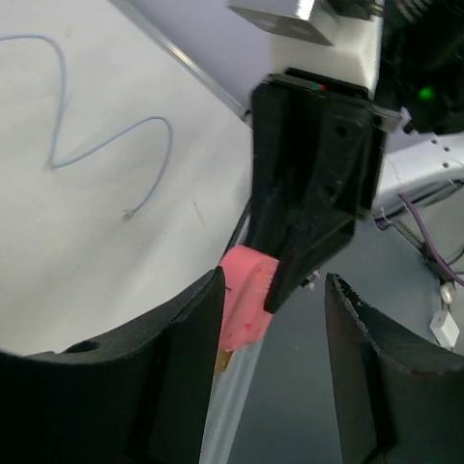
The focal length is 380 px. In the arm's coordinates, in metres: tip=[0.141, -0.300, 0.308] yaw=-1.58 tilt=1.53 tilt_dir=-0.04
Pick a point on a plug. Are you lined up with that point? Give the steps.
Plug: pixel (245, 295)
Where the gripper would land, going straight down: (68, 403)
Gap right in the image ≈ 0.013 m
Gap up in the image ≈ 0.014 m
Image right, in the arm's axes = (cos(yaw), sin(yaw)) = (cos(-1.58), sin(-1.58)) = (-0.009, -1.000)
Image up, in the arm's axes = (-sin(yaw), cos(yaw)) = (1.000, -0.009)
Move = gap right × image right + gap up × image up = 0.013 × (-0.009, -1.000) + 0.014 × (1.000, -0.009) = (0.014, -0.013) m
Target = tip + move = (0.141, -0.300) + (0.014, -0.013) = (0.155, -0.313) m
Distance to move = √(0.014² + (-0.013)²) = 0.019 m
Lined up (within 0.02 m)? 0.019 < 0.02, so yes
